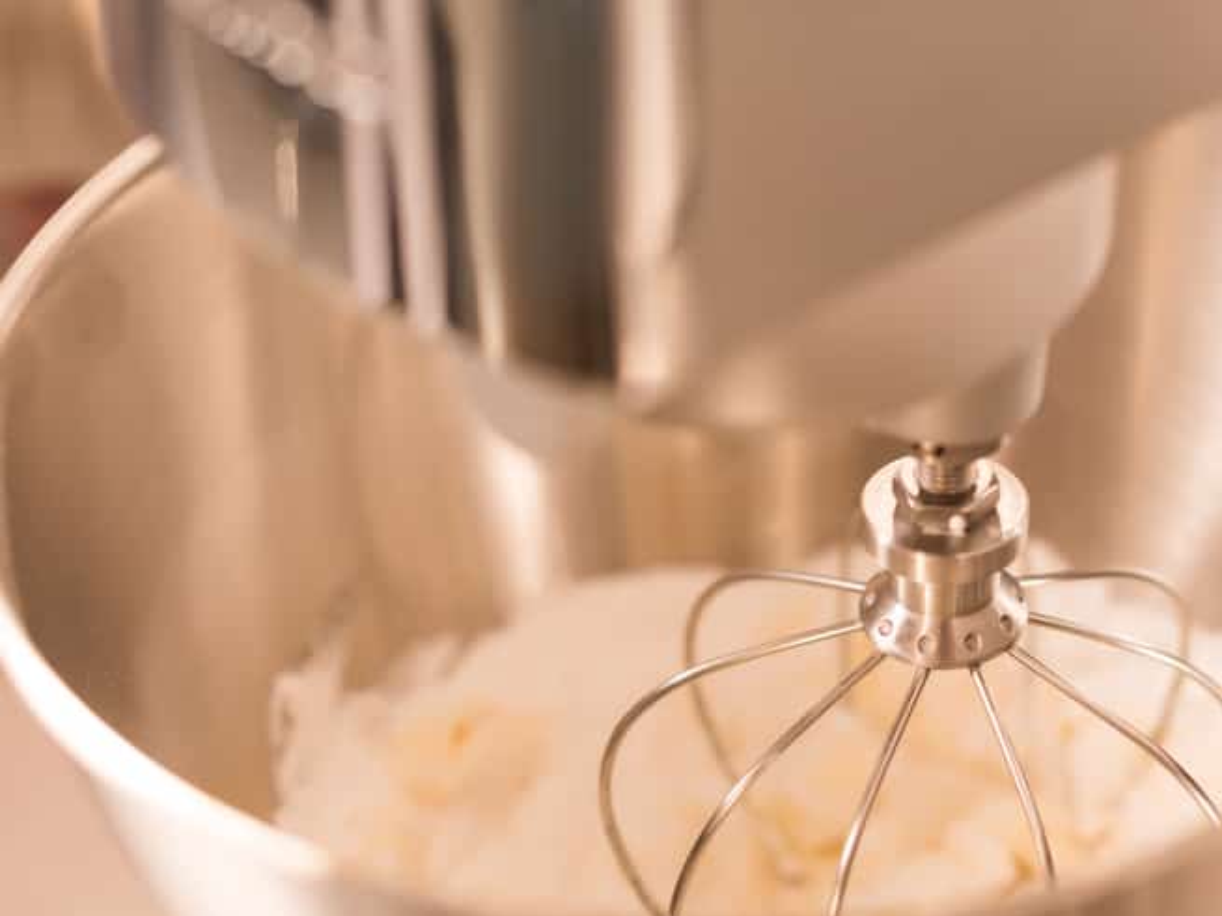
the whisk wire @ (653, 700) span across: 0.2 centimeters
